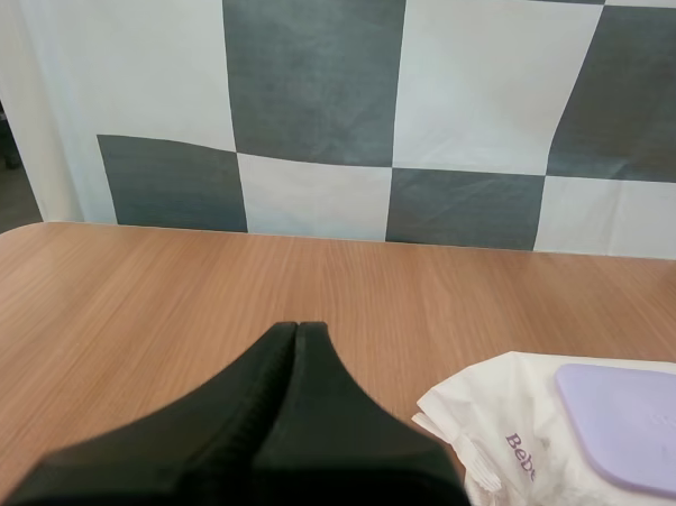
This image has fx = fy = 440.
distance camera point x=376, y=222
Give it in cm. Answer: Close to 45.2 cm.
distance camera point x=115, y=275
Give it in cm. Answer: Close to 39.0 cm.
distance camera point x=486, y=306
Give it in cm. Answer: Close to 36.9 cm.
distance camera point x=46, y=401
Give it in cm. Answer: Close to 27.5 cm.
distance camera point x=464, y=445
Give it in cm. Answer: Close to 22.1 cm.
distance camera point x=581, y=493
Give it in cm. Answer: Close to 16.2 cm.
